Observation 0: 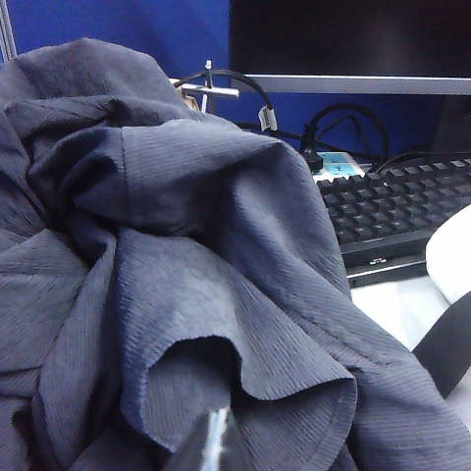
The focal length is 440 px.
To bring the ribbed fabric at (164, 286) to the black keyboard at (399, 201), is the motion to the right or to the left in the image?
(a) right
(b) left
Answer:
a
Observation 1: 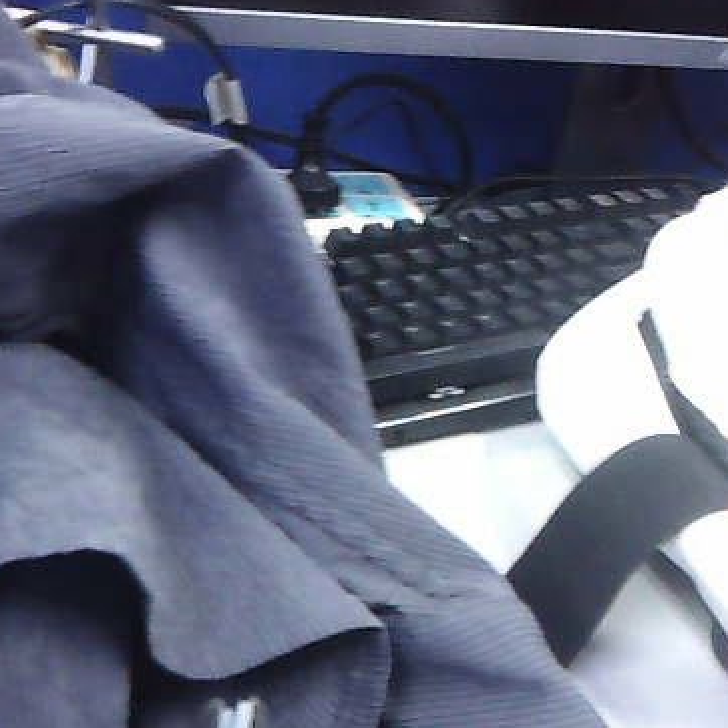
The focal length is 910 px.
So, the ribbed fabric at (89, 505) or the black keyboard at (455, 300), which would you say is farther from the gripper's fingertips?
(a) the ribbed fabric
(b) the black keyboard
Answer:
b
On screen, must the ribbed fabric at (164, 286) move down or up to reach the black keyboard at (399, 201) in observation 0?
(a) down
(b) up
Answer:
b
